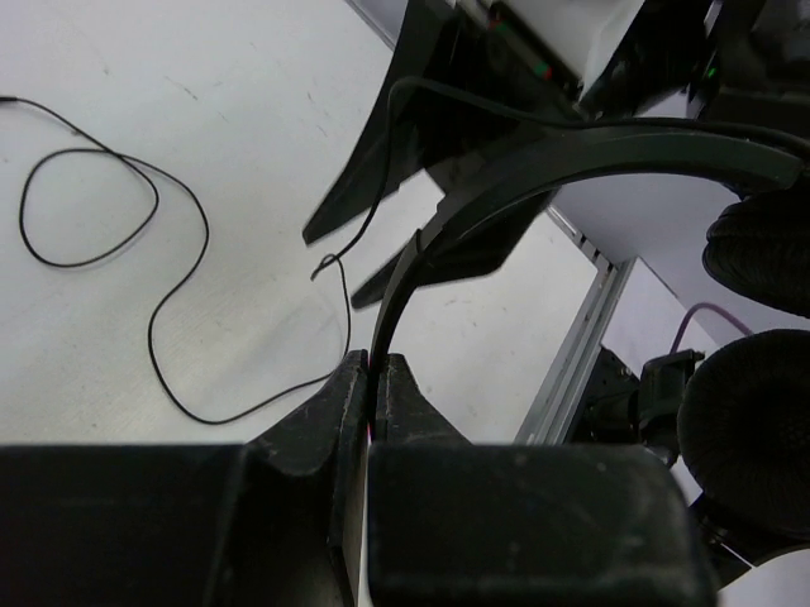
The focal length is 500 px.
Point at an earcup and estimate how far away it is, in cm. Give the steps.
Position in the image: (743, 416)
Opposite edges: (743, 339), (743, 517)
Apparent span = 517 - 339 = 178 px
Real span ≈ 5.8 cm
Depth = focal length · real span / apparent span = 500 · 5.8 / 178 = 16.3 cm
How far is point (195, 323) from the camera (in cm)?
39.8
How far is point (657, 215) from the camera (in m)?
0.677
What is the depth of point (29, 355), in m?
0.335
